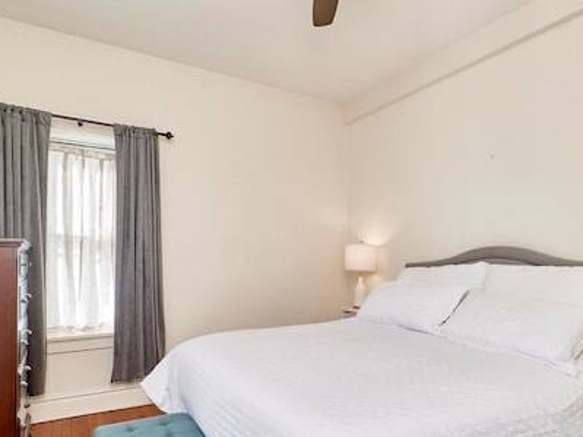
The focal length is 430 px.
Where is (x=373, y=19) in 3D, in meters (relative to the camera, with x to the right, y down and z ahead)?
(0.58, -1.36, 3.00)

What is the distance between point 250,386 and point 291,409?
308mm

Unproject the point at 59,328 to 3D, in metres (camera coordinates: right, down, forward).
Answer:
(-1.73, 0.84, 3.35)

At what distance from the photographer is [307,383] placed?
1.58m

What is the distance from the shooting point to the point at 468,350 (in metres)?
2.06

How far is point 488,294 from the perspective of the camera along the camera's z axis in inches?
95.4

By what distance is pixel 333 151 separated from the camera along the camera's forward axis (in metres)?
4.56

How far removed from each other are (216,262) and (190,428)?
2069 millimetres

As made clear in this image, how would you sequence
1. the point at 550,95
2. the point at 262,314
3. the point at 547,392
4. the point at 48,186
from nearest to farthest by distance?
1. the point at 547,392
2. the point at 550,95
3. the point at 48,186
4. the point at 262,314

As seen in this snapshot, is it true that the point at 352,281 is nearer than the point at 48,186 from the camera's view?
No

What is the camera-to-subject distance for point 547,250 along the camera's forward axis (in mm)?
2570

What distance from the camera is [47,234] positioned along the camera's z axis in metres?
3.29

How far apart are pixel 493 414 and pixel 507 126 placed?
2221 mm

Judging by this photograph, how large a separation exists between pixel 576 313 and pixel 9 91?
3796 mm

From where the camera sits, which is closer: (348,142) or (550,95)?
(550,95)

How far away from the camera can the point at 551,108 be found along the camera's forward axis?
8.64 ft

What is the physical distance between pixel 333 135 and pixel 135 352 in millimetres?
2815

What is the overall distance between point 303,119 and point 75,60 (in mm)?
1974

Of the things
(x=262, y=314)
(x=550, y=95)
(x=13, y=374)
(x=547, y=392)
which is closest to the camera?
(x=547, y=392)

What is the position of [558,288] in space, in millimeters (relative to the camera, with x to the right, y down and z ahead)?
(1488, 389, 2209)

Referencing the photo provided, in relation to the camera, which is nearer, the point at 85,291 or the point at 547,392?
the point at 547,392

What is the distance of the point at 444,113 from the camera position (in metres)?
3.39

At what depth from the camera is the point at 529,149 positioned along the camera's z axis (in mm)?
2740
